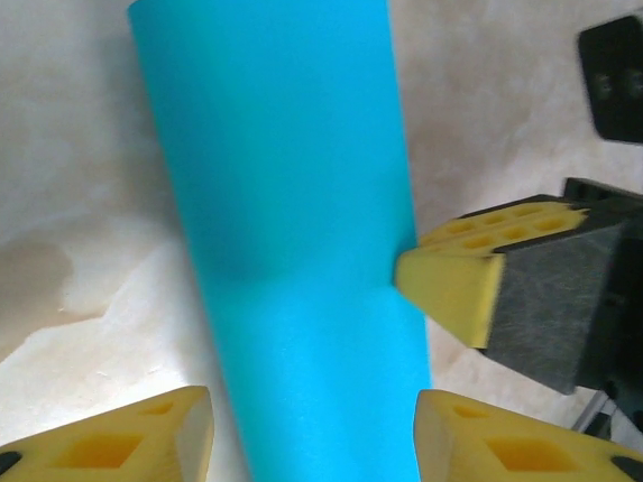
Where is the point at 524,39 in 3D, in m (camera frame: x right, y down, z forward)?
(0.128, -0.127, 0.281)

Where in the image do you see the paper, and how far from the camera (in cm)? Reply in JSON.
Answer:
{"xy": [295, 234], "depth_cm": 13.1}

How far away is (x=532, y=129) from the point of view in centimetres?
29.9

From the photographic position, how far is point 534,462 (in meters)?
0.07

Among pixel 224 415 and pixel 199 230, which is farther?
pixel 224 415

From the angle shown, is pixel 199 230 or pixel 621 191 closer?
pixel 199 230

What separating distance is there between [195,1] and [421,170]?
140 mm

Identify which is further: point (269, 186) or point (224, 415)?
point (224, 415)

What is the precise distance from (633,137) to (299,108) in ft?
0.39

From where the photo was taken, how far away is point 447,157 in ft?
0.77

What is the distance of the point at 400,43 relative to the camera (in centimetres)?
20.2

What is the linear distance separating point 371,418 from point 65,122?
0.14 metres

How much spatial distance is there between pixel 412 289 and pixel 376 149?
51 mm

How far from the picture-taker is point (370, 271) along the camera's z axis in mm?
153

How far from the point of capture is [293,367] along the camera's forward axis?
139 mm

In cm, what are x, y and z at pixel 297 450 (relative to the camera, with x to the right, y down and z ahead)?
(-0.8, 7.1, 14.7)

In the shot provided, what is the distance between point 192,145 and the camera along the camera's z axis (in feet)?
0.39

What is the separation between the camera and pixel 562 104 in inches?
12.96
